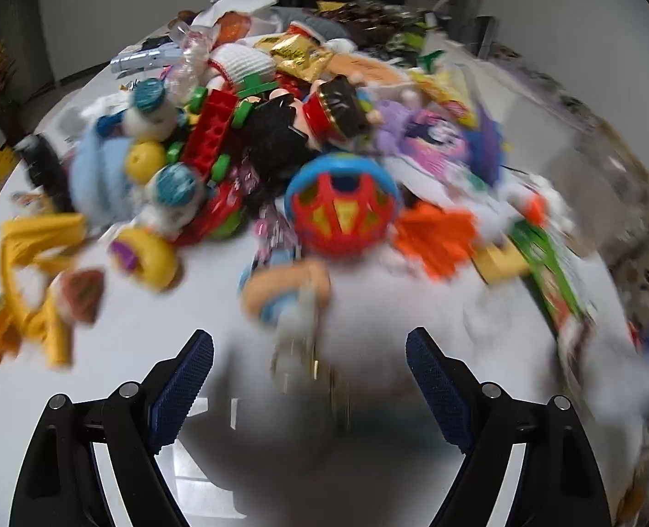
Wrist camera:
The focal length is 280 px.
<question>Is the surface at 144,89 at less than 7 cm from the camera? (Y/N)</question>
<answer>N</answer>
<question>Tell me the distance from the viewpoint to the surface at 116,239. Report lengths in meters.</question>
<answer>Roughly 0.136 m.</answer>
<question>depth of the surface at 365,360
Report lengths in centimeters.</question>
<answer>The surface at 365,360 sits about 15.5 cm away.</answer>
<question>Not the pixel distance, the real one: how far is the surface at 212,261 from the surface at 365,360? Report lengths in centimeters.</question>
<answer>About 11.3 cm, straight-line.</answer>
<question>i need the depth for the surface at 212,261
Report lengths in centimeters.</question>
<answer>Depth: 17.2 cm.</answer>
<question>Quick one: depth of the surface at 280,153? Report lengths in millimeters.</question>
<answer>It's 154 mm away.</answer>
